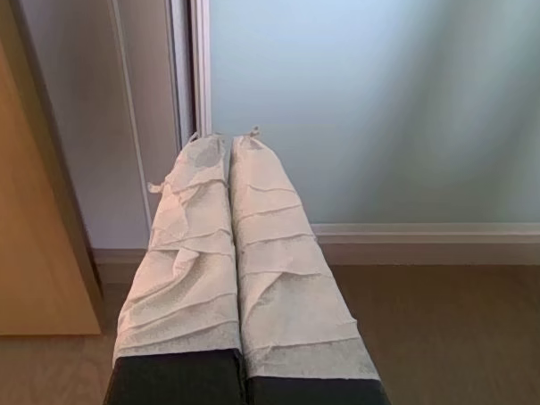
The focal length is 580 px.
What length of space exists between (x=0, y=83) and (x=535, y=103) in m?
0.593

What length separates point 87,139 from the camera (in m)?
0.663

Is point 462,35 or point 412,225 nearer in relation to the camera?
point 462,35

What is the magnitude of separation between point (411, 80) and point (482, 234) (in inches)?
12.95

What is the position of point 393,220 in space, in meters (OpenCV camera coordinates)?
(0.174, 0.025, 0.892)

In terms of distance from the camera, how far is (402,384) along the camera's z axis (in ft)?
2.705

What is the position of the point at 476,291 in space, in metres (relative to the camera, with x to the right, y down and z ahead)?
(0.297, 0.129, 0.929)

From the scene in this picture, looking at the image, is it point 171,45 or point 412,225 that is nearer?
point 171,45

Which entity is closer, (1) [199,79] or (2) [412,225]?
(1) [199,79]

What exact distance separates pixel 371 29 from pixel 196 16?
183 mm

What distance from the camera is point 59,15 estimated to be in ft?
1.733

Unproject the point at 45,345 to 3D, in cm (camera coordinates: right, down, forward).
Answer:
(-32.3, 20.7, 80.2)

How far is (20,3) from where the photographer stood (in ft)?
1.670

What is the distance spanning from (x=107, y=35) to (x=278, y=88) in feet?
0.688

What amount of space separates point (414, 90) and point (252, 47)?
19.7 centimetres

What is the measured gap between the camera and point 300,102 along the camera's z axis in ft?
2.276

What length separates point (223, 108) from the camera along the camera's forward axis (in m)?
0.691

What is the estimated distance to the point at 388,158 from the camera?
78.1 centimetres

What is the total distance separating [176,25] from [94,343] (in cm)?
47.4

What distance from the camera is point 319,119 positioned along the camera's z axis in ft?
2.352

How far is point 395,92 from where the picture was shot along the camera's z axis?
0.695 meters
